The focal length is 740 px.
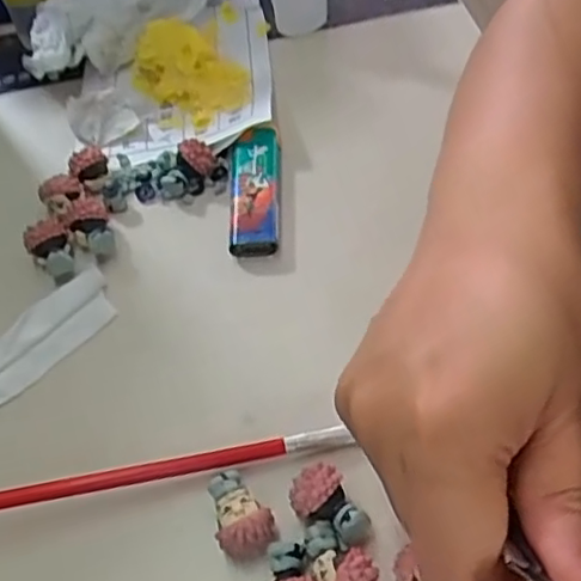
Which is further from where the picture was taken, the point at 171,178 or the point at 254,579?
the point at 171,178

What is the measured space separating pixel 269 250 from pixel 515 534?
195 mm

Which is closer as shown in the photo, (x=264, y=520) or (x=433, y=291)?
(x=433, y=291)

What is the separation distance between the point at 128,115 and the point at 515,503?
11.73 inches

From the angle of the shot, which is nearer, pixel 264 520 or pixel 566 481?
pixel 566 481

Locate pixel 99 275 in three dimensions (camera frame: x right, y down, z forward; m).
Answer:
(-0.086, -0.007, 0.337)

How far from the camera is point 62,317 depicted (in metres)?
0.329

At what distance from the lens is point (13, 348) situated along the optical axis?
12.61 inches

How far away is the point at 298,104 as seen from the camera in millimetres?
392

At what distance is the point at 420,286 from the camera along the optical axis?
0.679 feet

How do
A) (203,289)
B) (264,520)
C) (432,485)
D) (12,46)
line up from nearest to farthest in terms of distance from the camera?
(432,485) < (264,520) < (203,289) < (12,46)

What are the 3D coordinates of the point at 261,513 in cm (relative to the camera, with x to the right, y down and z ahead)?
(-1.0, 7.6, 25.9)

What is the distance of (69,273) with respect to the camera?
0.339 m

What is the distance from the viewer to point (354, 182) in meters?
0.366

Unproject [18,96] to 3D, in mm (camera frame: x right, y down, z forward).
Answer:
(-158, -113, 431)

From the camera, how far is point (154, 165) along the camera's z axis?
37.3 cm

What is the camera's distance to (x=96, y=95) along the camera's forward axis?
15.53 inches

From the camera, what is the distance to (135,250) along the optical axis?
0.352m

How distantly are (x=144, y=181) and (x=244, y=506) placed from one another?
7.05 inches

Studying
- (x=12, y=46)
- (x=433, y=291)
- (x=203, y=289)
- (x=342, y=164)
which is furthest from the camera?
(x=12, y=46)

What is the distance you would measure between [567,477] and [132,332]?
20.4 centimetres

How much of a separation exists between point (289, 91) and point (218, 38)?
0.234 ft

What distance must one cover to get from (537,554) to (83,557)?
0.175m
